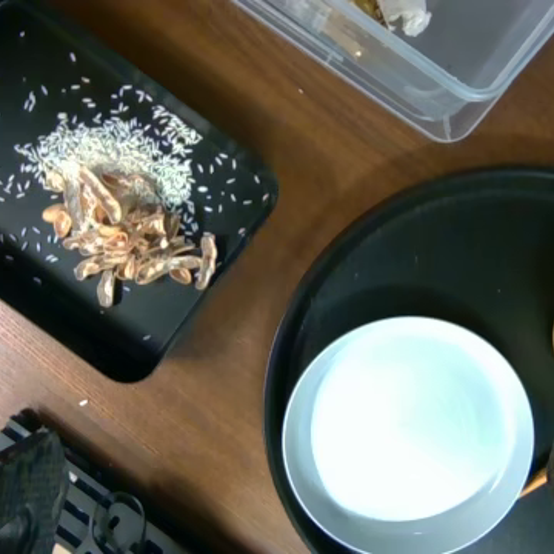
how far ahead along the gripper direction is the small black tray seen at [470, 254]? 280 millimetres.
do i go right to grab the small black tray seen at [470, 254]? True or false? True.
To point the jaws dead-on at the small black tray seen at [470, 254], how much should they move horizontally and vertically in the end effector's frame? Right by 120 millimetres, down by 79 millimetres.
